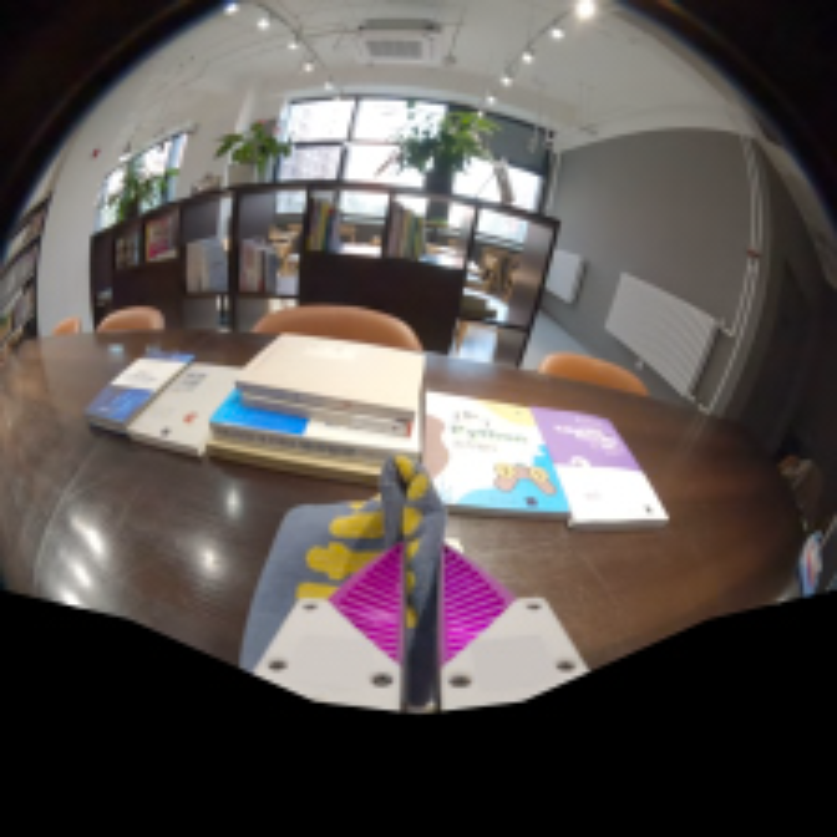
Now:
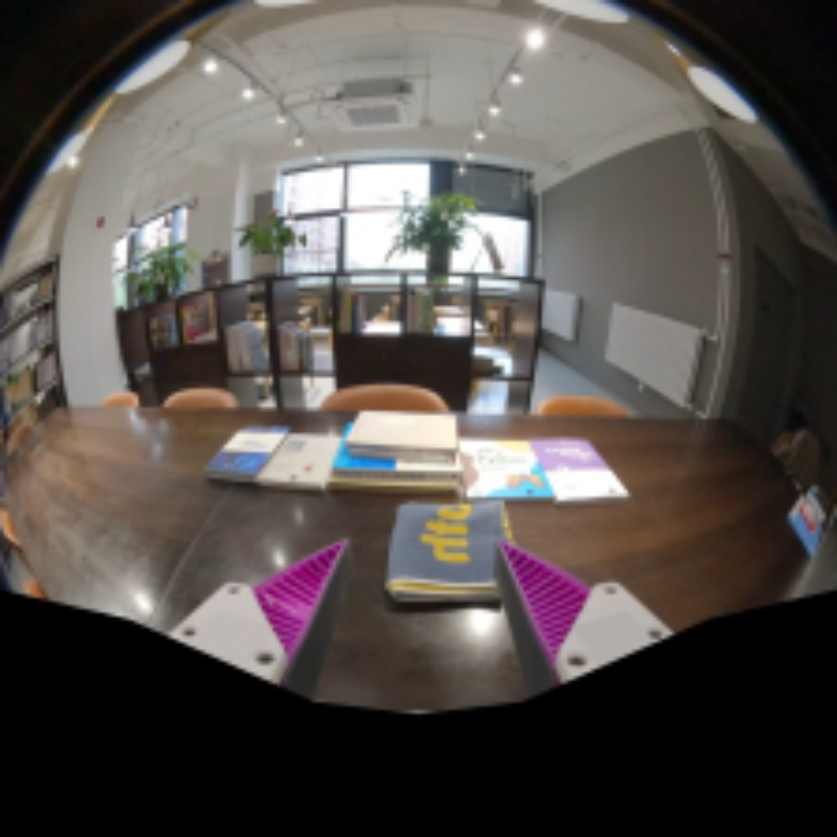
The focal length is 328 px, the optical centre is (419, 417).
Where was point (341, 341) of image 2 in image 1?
[309, 260]
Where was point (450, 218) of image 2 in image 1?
[459, 135]
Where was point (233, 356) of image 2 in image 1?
[191, 275]
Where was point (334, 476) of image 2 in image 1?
[212, 435]
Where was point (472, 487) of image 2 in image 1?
[438, 479]
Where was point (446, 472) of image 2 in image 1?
[390, 450]
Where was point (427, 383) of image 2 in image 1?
[402, 314]
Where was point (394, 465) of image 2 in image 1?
[304, 427]
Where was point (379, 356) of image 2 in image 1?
[350, 281]
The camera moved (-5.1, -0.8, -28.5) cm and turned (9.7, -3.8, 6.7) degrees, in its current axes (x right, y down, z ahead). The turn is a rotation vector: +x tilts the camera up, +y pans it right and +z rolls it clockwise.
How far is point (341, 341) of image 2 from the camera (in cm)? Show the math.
Same point in image 1: (309, 260)
Lens distortion: too large to triangulate
Depth by eye ≈ 169.1 cm
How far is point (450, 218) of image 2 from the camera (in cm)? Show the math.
Same point in image 1: (459, 135)
Lens distortion: too large to triangulate
Depth by eye ≈ 142.2 cm
